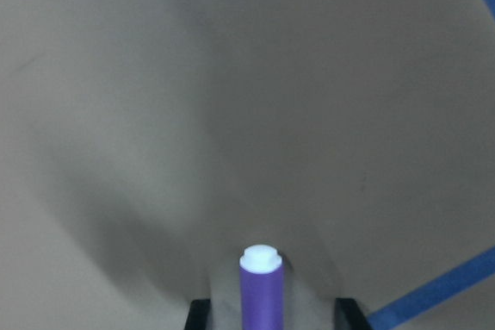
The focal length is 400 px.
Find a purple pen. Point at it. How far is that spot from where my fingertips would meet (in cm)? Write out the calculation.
Where the fingertips would meet: pixel (272, 321), depth ≈ 16.0 cm
Purple pen: pixel (261, 269), depth ≈ 14.1 cm
Forward = object depth − fingertip depth = 14.1 − 16.0 = -1.9 cm
Right of the fingertips ≈ -0.6 cm
Down from the fingertips ≈ -2.5 cm
Straight-line distance = √(forward² + right² + down²) = √((-1.9)² + (-0.6)² + (-2.5)²) = 3.2 cm
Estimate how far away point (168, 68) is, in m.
0.142
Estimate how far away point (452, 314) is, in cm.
15.3
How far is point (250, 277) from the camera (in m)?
0.142
